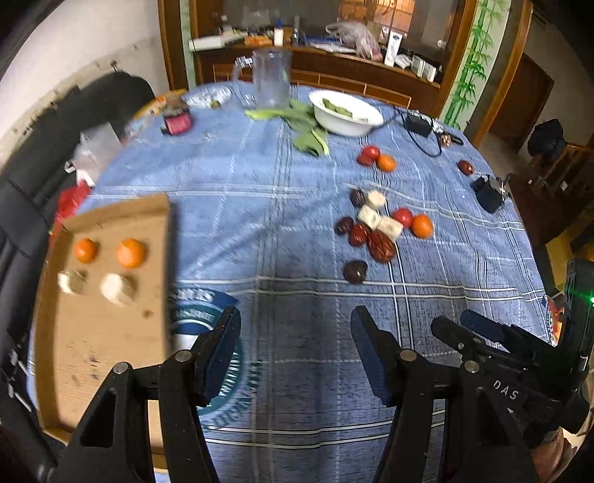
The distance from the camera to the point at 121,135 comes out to 0.710 m.
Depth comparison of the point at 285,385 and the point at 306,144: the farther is the point at 306,144.
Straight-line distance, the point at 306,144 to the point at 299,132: 0.052 m.
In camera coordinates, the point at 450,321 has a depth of 0.151 m.
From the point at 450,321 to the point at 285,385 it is 0.155 m.
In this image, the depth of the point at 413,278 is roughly 0.255 m.
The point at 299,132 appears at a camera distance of 0.396 m.
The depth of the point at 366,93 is 0.762 m.
